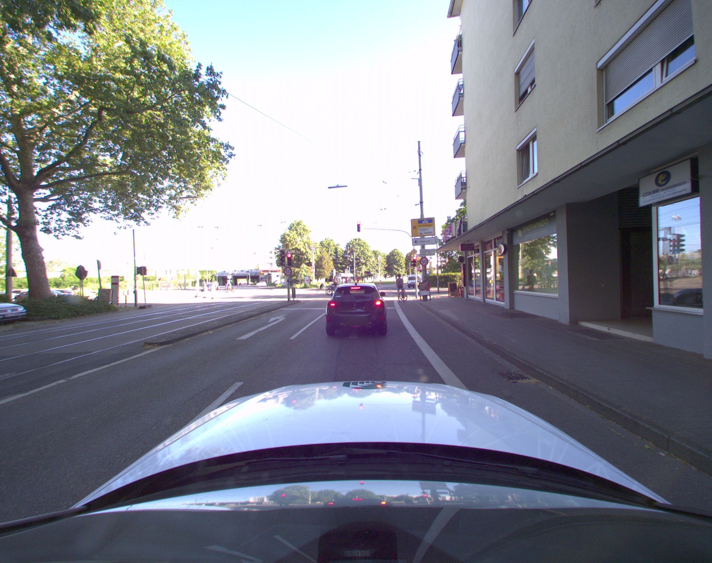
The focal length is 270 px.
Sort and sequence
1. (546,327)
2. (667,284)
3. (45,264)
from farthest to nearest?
1. (45,264)
2. (546,327)
3. (667,284)

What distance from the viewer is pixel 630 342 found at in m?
4.98

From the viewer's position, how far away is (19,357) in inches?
221

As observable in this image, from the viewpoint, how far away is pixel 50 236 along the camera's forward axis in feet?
58.1

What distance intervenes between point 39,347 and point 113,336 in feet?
4.54

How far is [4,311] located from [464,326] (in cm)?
1855

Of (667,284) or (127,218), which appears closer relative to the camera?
(667,284)

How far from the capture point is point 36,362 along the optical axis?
5.13m

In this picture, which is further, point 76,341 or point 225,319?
point 225,319

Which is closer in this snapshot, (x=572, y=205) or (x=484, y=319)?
(x=572, y=205)

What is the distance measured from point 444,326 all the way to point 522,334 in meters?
2.41

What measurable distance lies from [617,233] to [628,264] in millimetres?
963

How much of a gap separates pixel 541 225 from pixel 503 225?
1.60 m

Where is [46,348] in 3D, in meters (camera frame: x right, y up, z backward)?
(-7.64, -1.64, -6.48)

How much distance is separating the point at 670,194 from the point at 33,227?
25.1 metres

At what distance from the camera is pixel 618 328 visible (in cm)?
578

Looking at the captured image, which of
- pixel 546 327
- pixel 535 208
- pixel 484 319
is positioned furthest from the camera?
pixel 484 319

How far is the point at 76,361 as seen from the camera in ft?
17.1

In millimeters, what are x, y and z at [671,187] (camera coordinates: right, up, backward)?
(5134, 1501, -4403)

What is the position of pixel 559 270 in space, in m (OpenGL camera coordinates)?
(5.48, 0.24, -7.35)

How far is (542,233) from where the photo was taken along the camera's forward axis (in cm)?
841

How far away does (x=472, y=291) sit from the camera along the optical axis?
15841 mm

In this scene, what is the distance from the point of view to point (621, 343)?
5.01 m
